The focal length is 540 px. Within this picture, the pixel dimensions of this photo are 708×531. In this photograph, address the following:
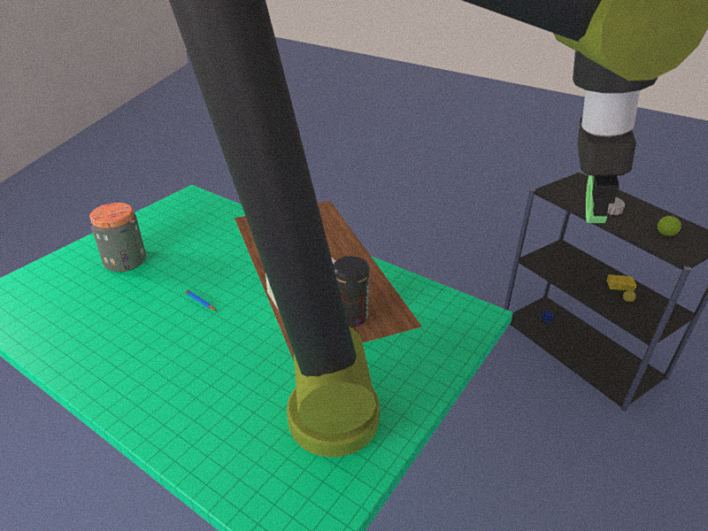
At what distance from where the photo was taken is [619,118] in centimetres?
58.0

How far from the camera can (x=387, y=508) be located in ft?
5.566

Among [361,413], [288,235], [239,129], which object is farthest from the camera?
[361,413]

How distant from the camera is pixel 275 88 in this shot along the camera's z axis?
0.511m

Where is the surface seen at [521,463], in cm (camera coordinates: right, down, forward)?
(56.5, 66.6, 183.1)

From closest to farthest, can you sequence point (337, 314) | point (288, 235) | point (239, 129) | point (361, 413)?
1. point (239, 129)
2. point (288, 235)
3. point (337, 314)
4. point (361, 413)

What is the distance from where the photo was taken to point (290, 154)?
1.801 feet

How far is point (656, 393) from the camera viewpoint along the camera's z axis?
6.835 feet

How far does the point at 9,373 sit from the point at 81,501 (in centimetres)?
73.6

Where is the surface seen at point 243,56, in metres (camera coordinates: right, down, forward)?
(-0.097, -0.184, 0.479)

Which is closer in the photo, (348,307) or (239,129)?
(239,129)

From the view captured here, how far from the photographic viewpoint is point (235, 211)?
4.467ft

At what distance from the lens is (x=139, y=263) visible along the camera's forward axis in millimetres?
1158

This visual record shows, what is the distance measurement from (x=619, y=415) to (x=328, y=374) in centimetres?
167.5

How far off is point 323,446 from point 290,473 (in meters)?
0.059

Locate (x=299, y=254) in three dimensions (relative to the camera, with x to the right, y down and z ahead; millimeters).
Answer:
(-61, -12, 608)

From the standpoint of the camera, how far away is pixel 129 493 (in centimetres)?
173.0

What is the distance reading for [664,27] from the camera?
1.632 feet

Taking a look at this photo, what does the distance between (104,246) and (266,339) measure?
40.7cm

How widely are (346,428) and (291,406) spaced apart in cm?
9.9

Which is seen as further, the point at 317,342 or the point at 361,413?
the point at 361,413

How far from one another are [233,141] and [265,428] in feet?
1.565

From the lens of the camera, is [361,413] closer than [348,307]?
Yes
